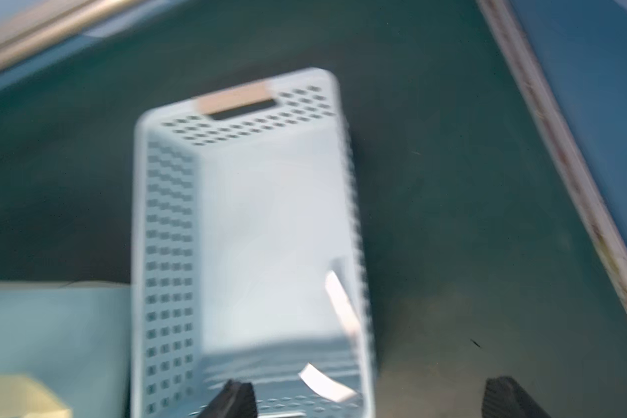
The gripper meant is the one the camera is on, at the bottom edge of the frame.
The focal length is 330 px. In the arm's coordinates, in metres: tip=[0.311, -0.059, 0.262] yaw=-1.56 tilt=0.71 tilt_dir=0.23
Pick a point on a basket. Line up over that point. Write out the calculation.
Basket: pixel (165, 242)
Where the gripper would land: (408, 330)
Error right in the picture ≈ -0.257 m
Error up in the picture ≈ 0.084 m
Picture right, in the arm's axes = (cos(yaw), sin(yaw)) = (cos(-1.56), sin(-1.56)) = (0.011, -1.000)
Picture up, in the arm's axes = (-sin(yaw), cos(yaw)) = (1.000, 0.011)
Move = error right * picture right + error up * picture up = -0.257 * (0.011, -1.000) + 0.084 * (1.000, 0.011) = (0.081, 0.258) m
Goal = tip + move = (0.311, -0.059) + (0.081, 0.258) = (0.392, 0.199) m
Distance to move = sqrt(0.081^2 + 0.258^2) = 0.270 m
Lined up already (within 0.02 m)? 0.270 >= 0.02, so no
